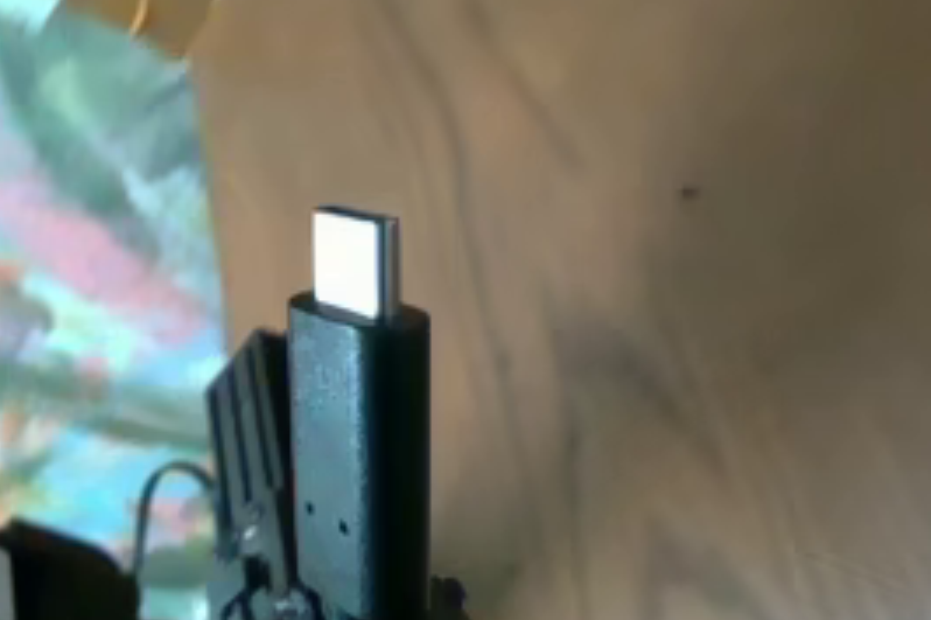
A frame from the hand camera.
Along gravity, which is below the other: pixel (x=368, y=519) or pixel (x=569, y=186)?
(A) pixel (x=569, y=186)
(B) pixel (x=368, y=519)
A
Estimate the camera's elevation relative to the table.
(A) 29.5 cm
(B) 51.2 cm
A
